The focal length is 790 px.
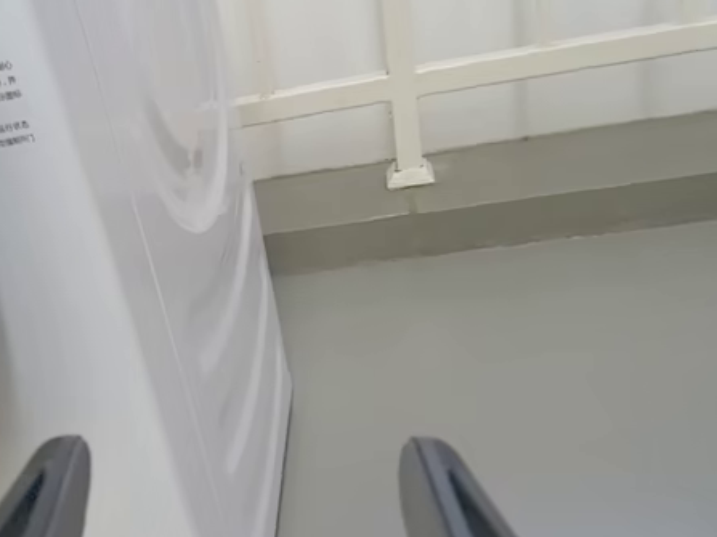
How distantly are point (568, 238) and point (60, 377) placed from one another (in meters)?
0.991

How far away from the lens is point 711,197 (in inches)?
49.37

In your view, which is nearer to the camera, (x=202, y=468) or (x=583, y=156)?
(x=202, y=468)

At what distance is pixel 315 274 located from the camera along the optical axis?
1.304 meters

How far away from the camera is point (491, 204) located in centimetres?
126.4

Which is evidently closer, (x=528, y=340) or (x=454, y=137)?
(x=528, y=340)

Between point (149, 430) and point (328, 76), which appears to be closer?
point (149, 430)

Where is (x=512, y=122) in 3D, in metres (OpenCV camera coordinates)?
(0.255, -0.245, 1.486)

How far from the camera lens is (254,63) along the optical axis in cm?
134.9

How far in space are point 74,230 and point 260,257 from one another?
48.7 cm

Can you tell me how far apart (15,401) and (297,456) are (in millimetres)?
477

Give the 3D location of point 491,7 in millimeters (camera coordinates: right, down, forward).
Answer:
(193, -394, 1339)

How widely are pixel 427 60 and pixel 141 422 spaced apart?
104.6cm

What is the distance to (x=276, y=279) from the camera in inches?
50.87

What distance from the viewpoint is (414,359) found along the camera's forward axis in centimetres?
102.6

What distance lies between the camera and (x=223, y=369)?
24.17 inches

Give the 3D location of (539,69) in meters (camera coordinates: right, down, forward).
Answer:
(0.268, -0.299, 1.343)

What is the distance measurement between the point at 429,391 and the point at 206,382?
46.2cm

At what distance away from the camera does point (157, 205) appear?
48.8cm

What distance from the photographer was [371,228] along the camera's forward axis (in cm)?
127.6

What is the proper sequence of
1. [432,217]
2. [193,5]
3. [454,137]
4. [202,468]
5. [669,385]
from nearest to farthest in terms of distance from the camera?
[202,468] → [193,5] → [669,385] → [432,217] → [454,137]

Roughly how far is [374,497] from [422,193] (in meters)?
0.651

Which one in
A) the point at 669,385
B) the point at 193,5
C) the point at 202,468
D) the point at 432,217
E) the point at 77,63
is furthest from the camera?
the point at 432,217
